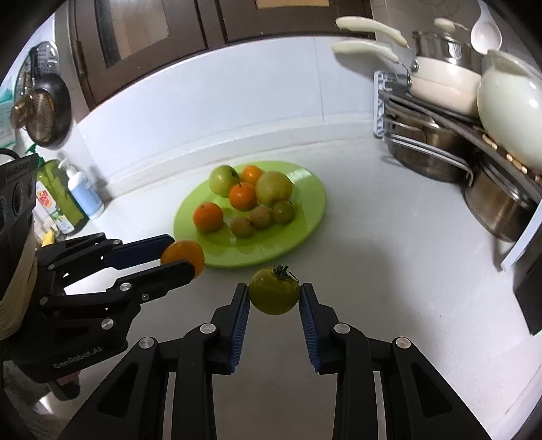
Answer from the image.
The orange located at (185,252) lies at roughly 136 mm from the camera.
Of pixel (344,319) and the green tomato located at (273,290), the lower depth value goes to the green tomato located at (273,290).
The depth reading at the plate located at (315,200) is 268 mm.
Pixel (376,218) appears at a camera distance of 254 mm.
